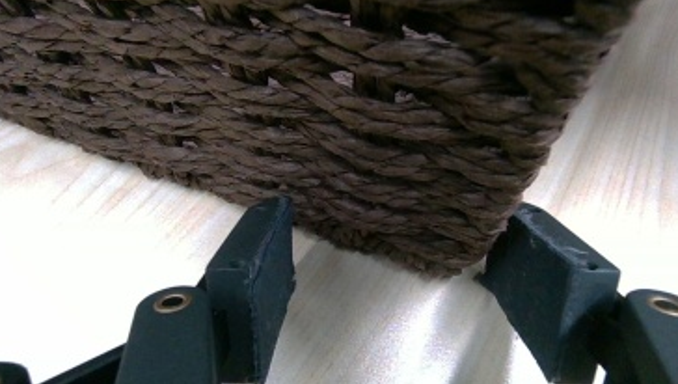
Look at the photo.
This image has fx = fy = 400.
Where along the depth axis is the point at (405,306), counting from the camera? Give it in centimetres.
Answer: 10.4
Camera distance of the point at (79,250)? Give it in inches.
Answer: 4.7
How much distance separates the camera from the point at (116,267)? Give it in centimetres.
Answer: 11.4
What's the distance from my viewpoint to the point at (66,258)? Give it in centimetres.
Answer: 11.7
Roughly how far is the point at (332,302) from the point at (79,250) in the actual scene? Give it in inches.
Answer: 3.0
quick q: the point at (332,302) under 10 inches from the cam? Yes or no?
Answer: Yes.
